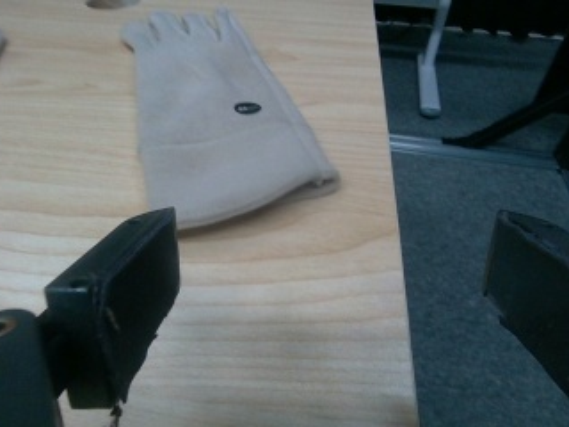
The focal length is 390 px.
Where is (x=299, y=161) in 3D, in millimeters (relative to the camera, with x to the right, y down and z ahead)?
(7, -25, 182)

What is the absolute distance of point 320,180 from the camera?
180mm

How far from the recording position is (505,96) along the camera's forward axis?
1.476 metres

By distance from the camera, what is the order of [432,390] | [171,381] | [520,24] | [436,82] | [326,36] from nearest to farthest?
[171,381], [326,36], [432,390], [436,82], [520,24]

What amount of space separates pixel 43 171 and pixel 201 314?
119 millimetres

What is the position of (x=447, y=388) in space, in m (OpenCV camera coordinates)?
(0.304, 0.327, 0.710)

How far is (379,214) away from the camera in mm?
173

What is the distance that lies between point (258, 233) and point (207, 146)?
5.5 cm

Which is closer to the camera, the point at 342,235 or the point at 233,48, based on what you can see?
the point at 342,235

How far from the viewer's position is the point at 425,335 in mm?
783

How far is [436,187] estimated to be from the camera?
1.095 metres

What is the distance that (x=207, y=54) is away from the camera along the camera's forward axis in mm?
245

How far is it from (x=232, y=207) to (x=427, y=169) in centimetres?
109.5

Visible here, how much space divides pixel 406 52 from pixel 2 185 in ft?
6.061

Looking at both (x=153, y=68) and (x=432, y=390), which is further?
(x=432, y=390)

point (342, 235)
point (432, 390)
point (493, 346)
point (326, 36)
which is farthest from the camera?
point (493, 346)

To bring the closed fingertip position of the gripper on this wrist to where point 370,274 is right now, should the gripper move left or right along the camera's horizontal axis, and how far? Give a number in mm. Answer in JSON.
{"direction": "right", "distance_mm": 22}

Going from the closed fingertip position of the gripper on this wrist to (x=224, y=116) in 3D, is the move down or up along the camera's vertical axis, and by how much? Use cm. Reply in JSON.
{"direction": "up", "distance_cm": 5.8}

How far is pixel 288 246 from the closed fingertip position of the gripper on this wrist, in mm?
48

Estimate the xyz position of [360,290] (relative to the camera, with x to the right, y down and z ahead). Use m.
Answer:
(0.028, 0.029, 0.144)

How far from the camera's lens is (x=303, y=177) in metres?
0.173

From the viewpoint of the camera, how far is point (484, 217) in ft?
3.337

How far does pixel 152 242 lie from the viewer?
0.266 ft

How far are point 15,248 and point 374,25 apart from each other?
316 millimetres

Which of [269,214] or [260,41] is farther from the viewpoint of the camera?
[260,41]

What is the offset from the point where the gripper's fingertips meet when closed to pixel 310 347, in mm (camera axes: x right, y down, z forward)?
(-3, 38, 16)

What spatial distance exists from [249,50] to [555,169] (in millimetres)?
1239
